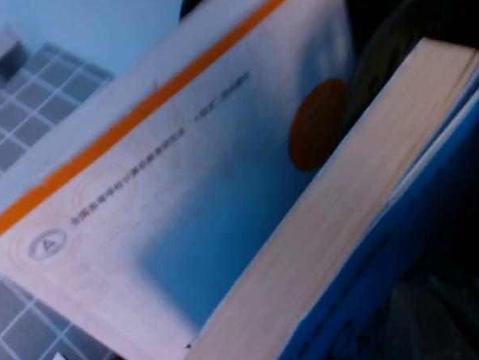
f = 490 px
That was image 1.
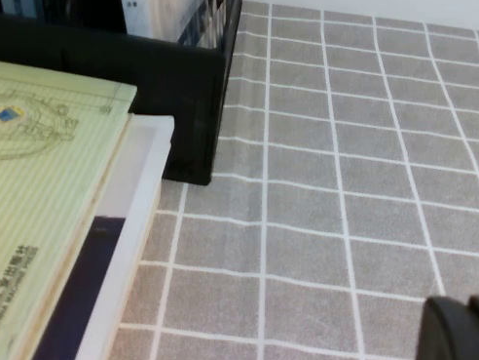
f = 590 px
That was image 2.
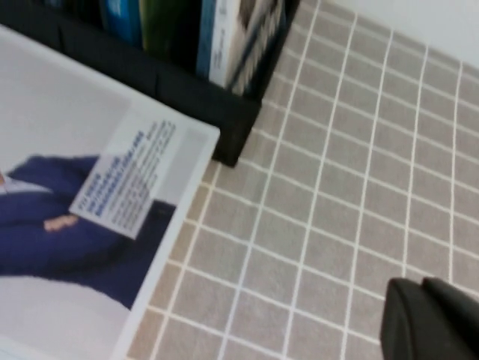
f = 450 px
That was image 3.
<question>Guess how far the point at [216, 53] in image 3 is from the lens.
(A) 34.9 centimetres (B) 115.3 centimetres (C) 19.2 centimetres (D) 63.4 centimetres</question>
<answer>A</answer>
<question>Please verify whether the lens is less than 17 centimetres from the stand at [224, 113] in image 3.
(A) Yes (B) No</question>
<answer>B</answer>
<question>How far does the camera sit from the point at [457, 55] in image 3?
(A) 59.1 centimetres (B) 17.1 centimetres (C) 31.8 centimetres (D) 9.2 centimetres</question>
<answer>A</answer>
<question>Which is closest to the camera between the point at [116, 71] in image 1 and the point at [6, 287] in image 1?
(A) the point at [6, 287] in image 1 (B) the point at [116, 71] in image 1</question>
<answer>A</answer>
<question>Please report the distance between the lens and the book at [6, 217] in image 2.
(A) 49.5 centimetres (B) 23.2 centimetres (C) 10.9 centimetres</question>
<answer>B</answer>
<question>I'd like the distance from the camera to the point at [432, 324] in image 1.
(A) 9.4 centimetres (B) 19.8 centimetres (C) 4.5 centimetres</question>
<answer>A</answer>
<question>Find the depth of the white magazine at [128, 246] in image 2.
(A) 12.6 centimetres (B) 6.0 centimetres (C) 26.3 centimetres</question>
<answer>C</answer>
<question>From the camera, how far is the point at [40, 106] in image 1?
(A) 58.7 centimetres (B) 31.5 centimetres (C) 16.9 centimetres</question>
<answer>A</answer>
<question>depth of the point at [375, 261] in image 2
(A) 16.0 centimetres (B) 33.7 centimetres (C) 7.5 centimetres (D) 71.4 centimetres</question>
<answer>B</answer>
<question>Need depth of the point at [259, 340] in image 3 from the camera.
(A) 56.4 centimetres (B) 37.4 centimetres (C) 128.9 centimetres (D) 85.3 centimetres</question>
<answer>B</answer>
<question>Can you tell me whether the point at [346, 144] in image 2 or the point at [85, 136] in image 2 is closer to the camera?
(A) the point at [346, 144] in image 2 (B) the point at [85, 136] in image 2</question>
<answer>B</answer>
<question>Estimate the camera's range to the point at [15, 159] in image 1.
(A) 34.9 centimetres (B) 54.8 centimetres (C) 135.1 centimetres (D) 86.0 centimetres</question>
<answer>B</answer>
